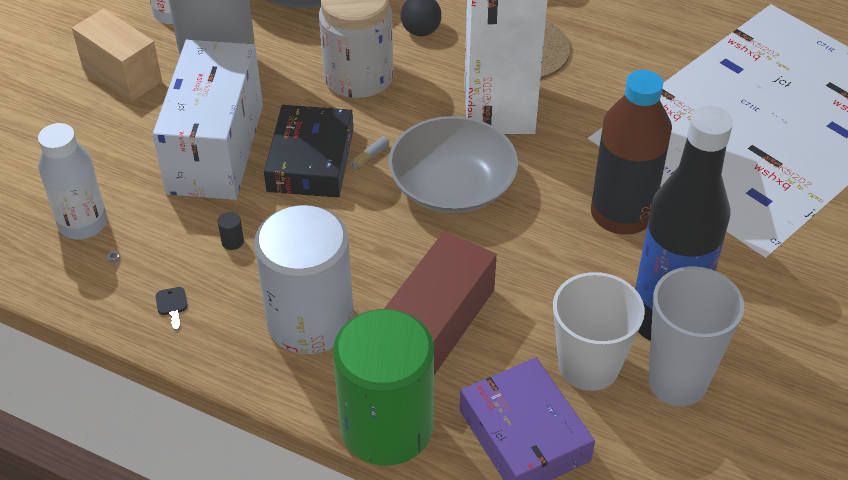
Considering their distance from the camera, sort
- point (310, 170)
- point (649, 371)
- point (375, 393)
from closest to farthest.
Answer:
1. point (375, 393)
2. point (649, 371)
3. point (310, 170)

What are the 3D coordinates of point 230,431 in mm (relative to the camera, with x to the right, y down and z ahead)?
(-314, 310, 2052)

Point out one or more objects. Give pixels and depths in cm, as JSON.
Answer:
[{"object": "bottle", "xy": [688, 209], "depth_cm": 94.7}, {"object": "box", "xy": [209, 119], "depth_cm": 112.7}]

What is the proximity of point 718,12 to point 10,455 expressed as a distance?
919mm

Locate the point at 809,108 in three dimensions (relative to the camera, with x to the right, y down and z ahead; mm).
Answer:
(381, -130, 1251)

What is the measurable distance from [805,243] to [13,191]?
72.7cm

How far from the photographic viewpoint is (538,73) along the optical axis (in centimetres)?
116.8

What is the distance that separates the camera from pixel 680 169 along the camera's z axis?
94.1cm

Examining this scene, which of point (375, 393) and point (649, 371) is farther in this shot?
point (649, 371)

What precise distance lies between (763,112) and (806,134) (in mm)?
48

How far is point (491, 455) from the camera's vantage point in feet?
3.219

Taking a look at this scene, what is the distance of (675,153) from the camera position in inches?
47.63

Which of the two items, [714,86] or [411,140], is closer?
[411,140]

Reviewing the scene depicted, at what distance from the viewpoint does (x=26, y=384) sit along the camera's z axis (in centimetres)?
211.2

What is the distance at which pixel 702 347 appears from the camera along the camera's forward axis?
3.103 ft

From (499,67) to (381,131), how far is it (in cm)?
14.0

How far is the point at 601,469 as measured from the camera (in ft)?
3.223

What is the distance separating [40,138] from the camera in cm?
106.9
